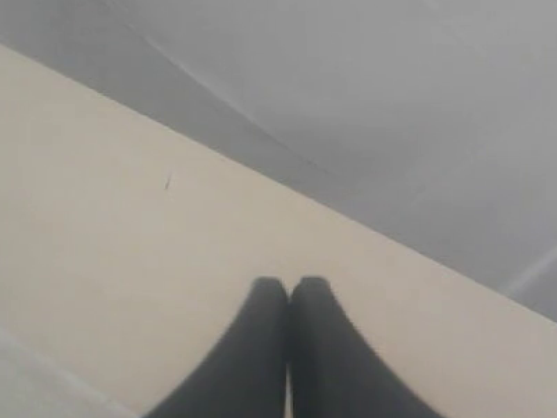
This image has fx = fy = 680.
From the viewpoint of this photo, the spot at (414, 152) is 99.4 cm away.
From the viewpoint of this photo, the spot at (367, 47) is 86.2 cm away.
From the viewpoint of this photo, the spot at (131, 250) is 51.1 cm away.
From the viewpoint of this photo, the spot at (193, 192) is 61.1 cm away.
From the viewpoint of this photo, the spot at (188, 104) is 88.5 cm away.
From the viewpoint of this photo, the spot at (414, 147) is 99.0 cm away.
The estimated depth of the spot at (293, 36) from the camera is 83.7 cm.
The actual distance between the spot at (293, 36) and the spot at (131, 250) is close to 42.7 cm.
